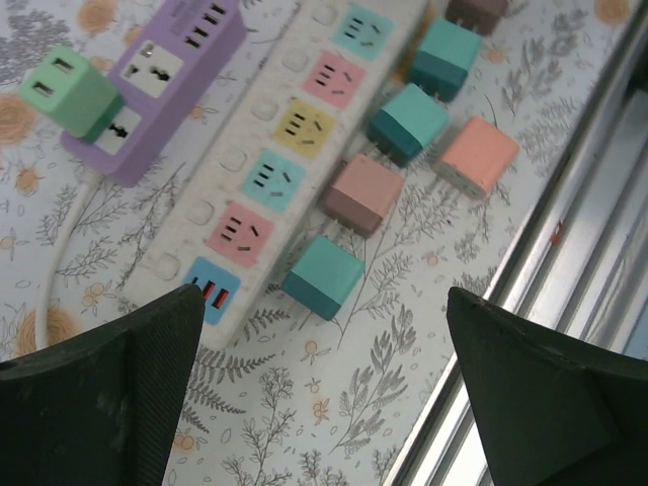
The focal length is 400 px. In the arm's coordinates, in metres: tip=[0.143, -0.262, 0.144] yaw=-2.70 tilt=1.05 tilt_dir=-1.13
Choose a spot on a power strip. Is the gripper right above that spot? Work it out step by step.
Power strip: pixel (233, 223)
Spot straight below the gripper: (325, 302)
Error right in the picture ≈ -0.061 m
Error up in the picture ≈ 0.052 m
Picture right, in the arm's axes = (cos(yaw), sin(yaw)) = (cos(-2.70), sin(-2.70)) = (-0.904, -0.427)
Picture up, in the arm's axes = (-sin(yaw), cos(yaw)) = (0.427, -0.904)
Move = error right · picture right + error up · picture up = -0.061 · (-0.904, -0.427) + 0.052 · (0.427, -0.904) = (0.077, -0.021) m
New position = tip + move = (0.143, -0.262) + (0.077, -0.021) = (0.220, -0.283) m
Length of the move = √(0.077² + (-0.021)²) = 0.080 m
Lined up (within 0.02 m)? 0.080 ≥ 0.02, so no
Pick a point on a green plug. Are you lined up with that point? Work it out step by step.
Green plug: pixel (66, 88)
Spot straight below the gripper: (325, 302)
Error right in the picture ≈ -0.149 m
Error up in the picture ≈ 0.120 m
Picture right, in the arm's axes = (cos(yaw), sin(yaw)) = (cos(-2.70), sin(-2.70)) = (-0.904, -0.427)
Picture up, in the arm's axes = (-sin(yaw), cos(yaw)) = (0.427, -0.904)
Move = error right · picture right + error up · picture up = -0.149 · (-0.904, -0.427) + 0.120 · (0.427, -0.904) = (0.186, -0.045) m
New position = tip + move = (0.143, -0.262) + (0.186, -0.045) = (0.329, -0.307) m
Length of the move = √(0.186² + (-0.045)²) = 0.191 m
Lined up (within 0.02 m)? 0.191 ≥ 0.02, so no
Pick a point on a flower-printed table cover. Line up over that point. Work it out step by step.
Flower-printed table cover: pixel (314, 402)
Spot straight below the gripper: (325, 302)
Error right in the picture ≈ -0.008 m
Error up in the picture ≈ -0.068 m
Picture right, in the arm's axes = (cos(yaw), sin(yaw)) = (cos(-2.70), sin(-2.70)) = (-0.904, -0.427)
Picture up, in the arm's axes = (-sin(yaw), cos(yaw)) = (0.427, -0.904)
Move = error right · picture right + error up · picture up = -0.008 · (-0.904, -0.427) + (-0.068) · (0.427, -0.904) = (-0.022, 0.065) m
New position = tip + move = (0.143, -0.262) + (-0.022, 0.065) = (0.121, -0.197) m
Length of the move = √((-0.022)² + 0.065²) = 0.069 m
Lined up before moving (within 0.02 m)? 0.069 ≥ 0.02, so no
